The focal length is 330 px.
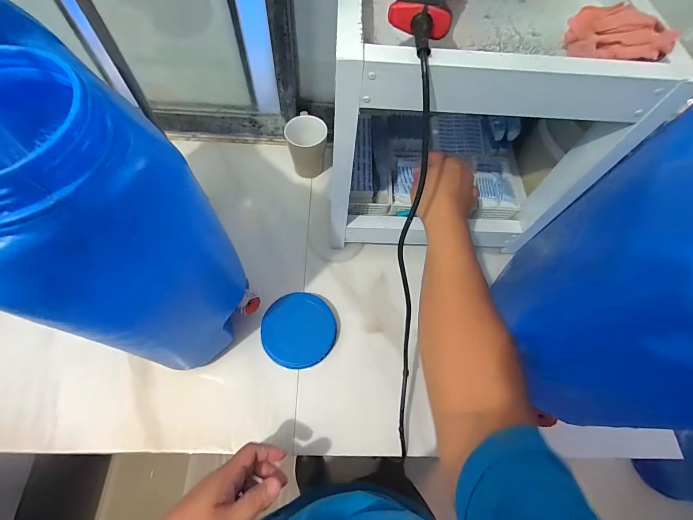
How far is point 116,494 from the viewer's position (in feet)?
3.758

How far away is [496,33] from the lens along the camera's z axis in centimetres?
39.0

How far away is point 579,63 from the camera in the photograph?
0.318m

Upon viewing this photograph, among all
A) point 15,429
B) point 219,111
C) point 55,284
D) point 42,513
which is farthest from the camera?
point 42,513

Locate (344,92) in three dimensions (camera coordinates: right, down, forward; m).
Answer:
(-0.002, -0.169, 0.329)

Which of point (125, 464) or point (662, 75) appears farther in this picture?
point (125, 464)

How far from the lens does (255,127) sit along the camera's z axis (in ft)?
2.315

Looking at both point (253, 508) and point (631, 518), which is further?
point (631, 518)

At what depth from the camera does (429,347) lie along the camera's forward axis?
35.8 centimetres

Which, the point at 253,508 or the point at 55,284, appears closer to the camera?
the point at 55,284

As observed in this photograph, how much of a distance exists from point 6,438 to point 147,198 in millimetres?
507

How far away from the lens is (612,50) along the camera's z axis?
33.4 centimetres

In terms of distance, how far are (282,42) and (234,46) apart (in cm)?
8.7

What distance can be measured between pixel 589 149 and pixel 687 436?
1176 millimetres

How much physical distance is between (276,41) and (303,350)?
1.676 ft

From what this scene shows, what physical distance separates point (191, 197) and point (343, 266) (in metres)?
0.345

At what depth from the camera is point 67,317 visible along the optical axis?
257mm

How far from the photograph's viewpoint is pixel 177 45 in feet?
1.882

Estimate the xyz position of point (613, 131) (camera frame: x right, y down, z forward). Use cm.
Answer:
(31.7, -15.2, 39.0)

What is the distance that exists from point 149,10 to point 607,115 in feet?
2.187

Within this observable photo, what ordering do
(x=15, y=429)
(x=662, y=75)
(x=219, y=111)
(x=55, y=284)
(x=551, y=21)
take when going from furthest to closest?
(x=219, y=111) → (x=15, y=429) → (x=551, y=21) → (x=662, y=75) → (x=55, y=284)

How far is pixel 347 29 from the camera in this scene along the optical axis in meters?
0.319

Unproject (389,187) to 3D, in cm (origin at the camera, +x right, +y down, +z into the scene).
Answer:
(7.6, -12.7, 57.1)
